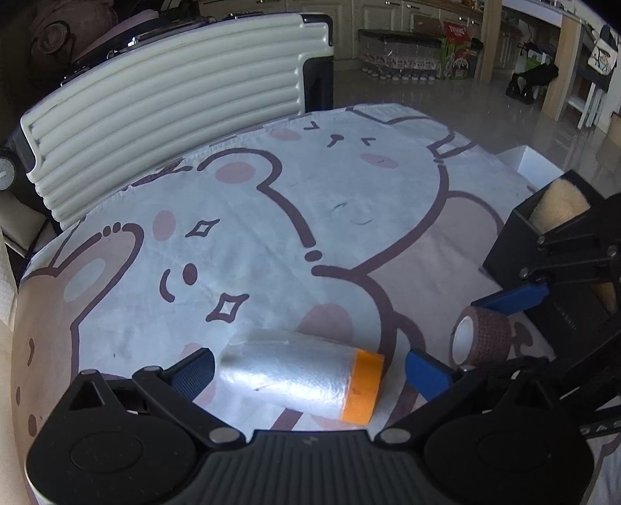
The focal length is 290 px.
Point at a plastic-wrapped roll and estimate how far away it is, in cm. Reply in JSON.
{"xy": [300, 379], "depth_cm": 14.8}
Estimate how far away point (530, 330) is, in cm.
18.8
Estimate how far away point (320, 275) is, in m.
0.23
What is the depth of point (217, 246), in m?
0.26
